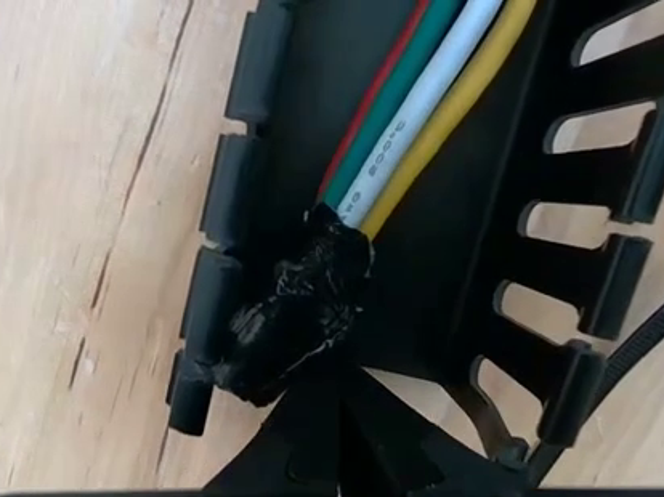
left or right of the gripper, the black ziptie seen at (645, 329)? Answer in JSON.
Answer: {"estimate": "right"}
